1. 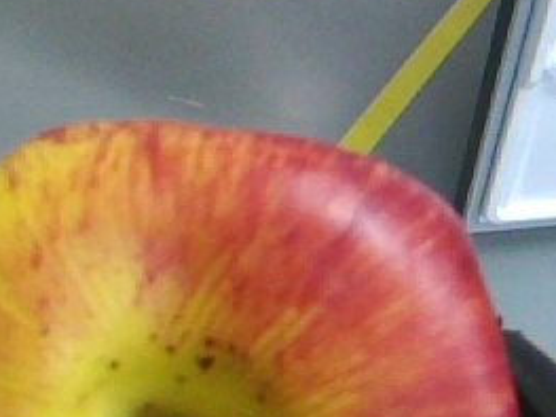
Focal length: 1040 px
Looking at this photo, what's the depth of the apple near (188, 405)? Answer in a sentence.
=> The depth of the apple near (188, 405) is 9.8 centimeters.
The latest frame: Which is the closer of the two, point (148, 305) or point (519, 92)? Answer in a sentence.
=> Of point (148, 305) and point (519, 92), the one in front from the camera's view is point (148, 305).
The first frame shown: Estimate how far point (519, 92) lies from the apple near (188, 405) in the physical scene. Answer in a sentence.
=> The apple near (188, 405) and point (519, 92) are 129.1 centimeters apart.
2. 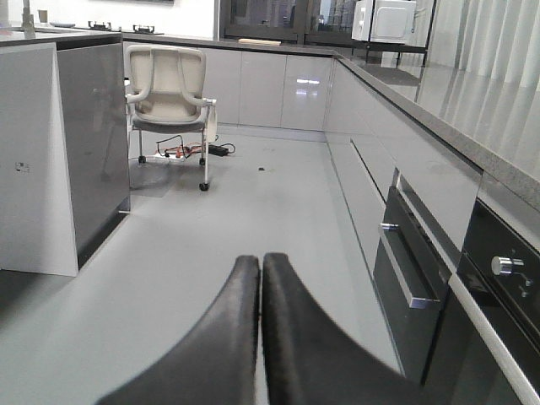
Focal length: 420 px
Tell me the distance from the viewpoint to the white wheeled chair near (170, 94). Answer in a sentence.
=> The range from the camera to the white wheeled chair near (170, 94) is 243.0 centimeters.
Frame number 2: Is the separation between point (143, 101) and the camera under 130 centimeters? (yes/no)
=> No
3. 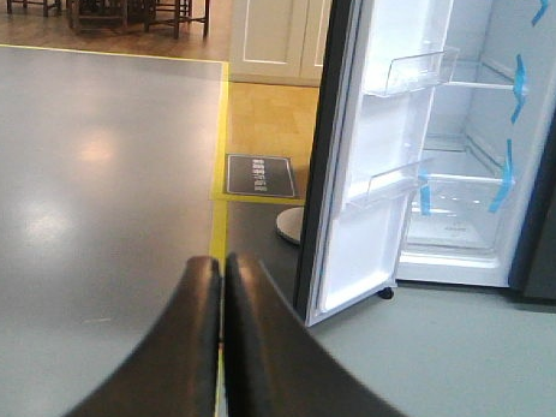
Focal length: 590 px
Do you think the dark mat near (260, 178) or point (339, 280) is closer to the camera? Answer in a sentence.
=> Looking at the dark mat near (260, 178) and point (339, 280), what sits nearer the lens is point (339, 280).
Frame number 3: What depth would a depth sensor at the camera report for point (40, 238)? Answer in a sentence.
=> In camera coordinates, point (40, 238) has a depth of 188.2 centimeters.
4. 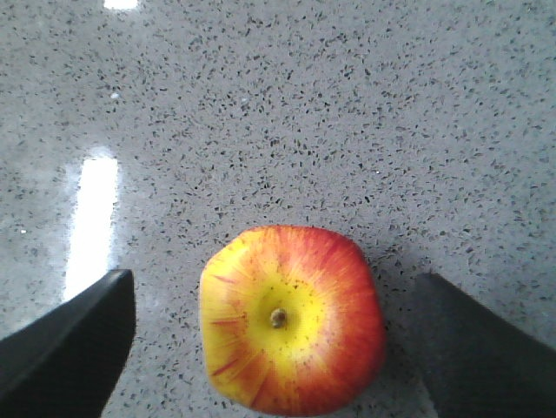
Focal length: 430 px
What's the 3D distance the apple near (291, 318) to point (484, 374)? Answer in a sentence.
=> The distance separating the apple near (291, 318) and point (484, 374) is roughly 6.1 centimeters.
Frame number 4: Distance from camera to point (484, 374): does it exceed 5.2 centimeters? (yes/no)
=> Yes
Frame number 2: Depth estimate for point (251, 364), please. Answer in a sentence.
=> The z-distance from the camera to point (251, 364) is 6.7 centimeters.
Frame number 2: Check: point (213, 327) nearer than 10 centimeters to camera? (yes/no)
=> Yes
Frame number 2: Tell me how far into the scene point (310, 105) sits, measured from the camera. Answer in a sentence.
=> Looking through the camera, point (310, 105) is about 377.6 centimeters away.
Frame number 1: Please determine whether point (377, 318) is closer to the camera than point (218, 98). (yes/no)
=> Yes
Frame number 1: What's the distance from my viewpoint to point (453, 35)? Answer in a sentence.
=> Point (453, 35) has a depth from the camera of 194.2 centimeters.
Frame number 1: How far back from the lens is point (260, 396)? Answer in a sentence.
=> The picture puts point (260, 396) at a depth of 9.6 centimeters.
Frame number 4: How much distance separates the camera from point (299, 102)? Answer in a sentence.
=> The z-distance from the camera to point (299, 102) is 20.9 centimeters.
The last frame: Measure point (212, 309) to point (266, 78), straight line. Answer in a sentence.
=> The vector from point (212, 309) to point (266, 78) has a length of 12.5 centimeters.
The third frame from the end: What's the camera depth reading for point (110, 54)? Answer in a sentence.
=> Point (110, 54) sits 183.6 centimeters from the camera.
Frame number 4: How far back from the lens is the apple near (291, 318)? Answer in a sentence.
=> Looking through the camera, the apple near (291, 318) is about 12.6 centimeters away.
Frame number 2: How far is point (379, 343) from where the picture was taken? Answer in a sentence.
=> The camera is separated from point (379, 343) by 143.2 centimeters.
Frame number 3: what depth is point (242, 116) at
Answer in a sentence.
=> Point (242, 116) sits 322.3 centimeters from the camera.
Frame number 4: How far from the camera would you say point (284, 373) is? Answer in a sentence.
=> Looking through the camera, point (284, 373) is about 12.4 centimeters away.
